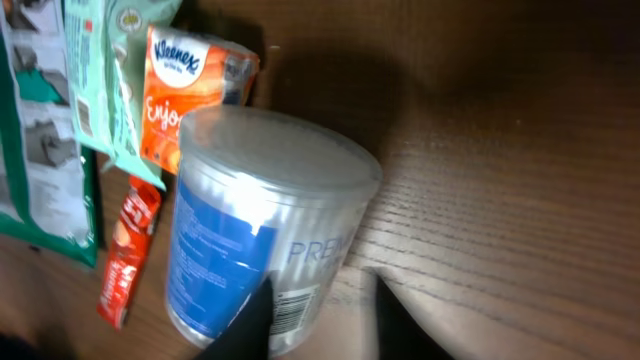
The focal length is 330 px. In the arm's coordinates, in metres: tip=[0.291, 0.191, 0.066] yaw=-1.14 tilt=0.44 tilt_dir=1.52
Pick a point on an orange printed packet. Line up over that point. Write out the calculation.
Orange printed packet: pixel (134, 225)
Where the gripper would land: (376, 215)
Gap right in the image ≈ -0.166 m
Gap up in the image ≈ -0.028 m
Image right, in the arm's axes = (cos(yaw), sin(yaw)) = (cos(-1.14), sin(-1.14)) = (0.418, -0.909)
Image up, in the arm's axes = (-sin(yaw), cos(yaw)) = (0.909, 0.418)
Move = gap right × image right + gap up × image up = -0.166 × (0.418, -0.909) + (-0.028) × (0.909, 0.418) = (-0.095, 0.139) m
Goal = tip + move = (0.291, 0.191) + (-0.095, 0.139) = (0.196, 0.330) m
Length of the move = √((-0.095)² + 0.139²) = 0.168 m
Lined up before moving (within 0.02 m)? 0.168 ≥ 0.02, so no
